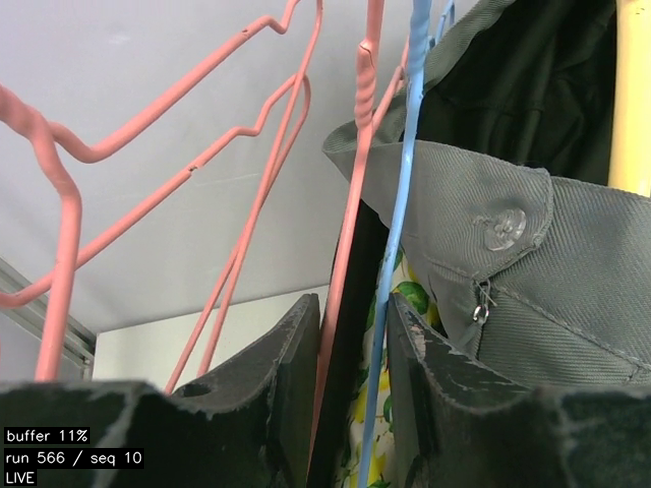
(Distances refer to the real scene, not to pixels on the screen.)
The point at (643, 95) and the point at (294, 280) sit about fifty-two centimetres from each other.
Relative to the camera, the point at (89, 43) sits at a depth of thirty-four centimetres.
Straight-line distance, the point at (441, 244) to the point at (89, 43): thirty-two centimetres.
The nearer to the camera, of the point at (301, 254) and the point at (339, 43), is the point at (339, 43).
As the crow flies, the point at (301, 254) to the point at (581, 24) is forty-two centimetres.
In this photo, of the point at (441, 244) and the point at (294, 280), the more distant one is the point at (294, 280).
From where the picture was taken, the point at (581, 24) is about twenty-two centimetres away.
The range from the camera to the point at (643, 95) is fifteen centimetres.
